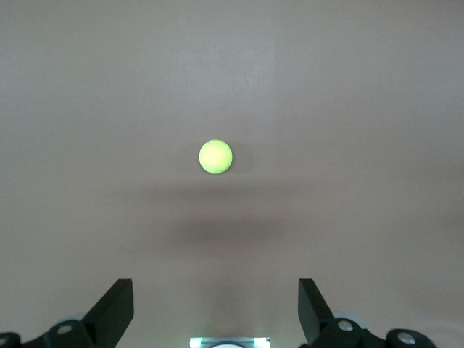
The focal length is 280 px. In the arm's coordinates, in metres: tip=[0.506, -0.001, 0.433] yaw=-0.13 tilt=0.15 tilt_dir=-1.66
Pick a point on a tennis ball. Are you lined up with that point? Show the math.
Tennis ball: pixel (216, 156)
Spot straight below the gripper: (227, 161)
Error right in the picture ≈ -0.022 m
Error up in the picture ≈ 0.011 m
Picture right, in the arm's axes = (cos(yaw), sin(yaw)) = (cos(-0.13), sin(-0.13)) = (0.992, -0.130)
Picture up, in the arm's axes = (-sin(yaw), cos(yaw)) = (0.130, 0.992)
Move = error right * picture right + error up * picture up = -0.022 * (0.992, -0.130) + 0.011 * (0.130, 0.992) = (-0.020, 0.014) m
Goal = tip + move = (0.506, -0.001) + (-0.020, 0.014) = (0.486, 0.013) m
Length of the move = sqrt((-0.020)^2 + 0.014^2) = 0.024 m
Lined up (within 0.02 m)? 0.024 >= 0.02, so no
